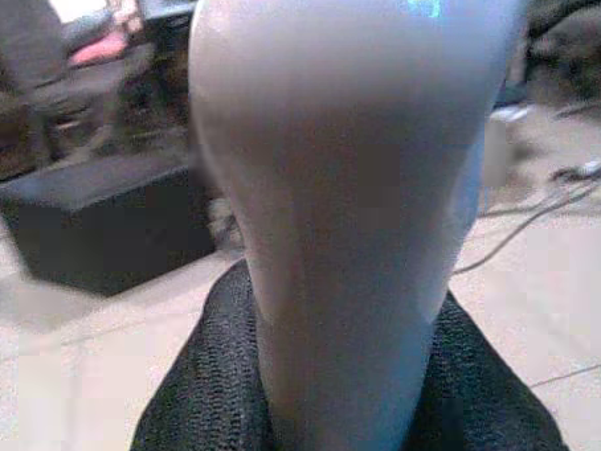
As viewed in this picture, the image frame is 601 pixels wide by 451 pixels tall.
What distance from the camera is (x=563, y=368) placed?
1.020m

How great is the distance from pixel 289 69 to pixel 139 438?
0.150ft

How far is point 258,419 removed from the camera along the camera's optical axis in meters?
0.059

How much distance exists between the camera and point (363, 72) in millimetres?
58

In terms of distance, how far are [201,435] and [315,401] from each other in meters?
0.013

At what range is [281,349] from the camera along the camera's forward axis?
0.056m

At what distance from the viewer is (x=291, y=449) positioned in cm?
6.1

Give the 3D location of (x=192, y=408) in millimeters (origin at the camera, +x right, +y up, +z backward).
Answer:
(-12, -21, -60)

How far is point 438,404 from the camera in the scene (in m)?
0.064

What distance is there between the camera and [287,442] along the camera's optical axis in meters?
0.061

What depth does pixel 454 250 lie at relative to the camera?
6.5 centimetres

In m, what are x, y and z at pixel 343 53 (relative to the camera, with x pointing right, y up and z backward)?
(0.004, 0.018, -0.058)

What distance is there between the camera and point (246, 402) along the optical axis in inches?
2.36

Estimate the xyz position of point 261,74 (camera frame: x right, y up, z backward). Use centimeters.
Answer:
(-0.4, 1.7, -6.0)
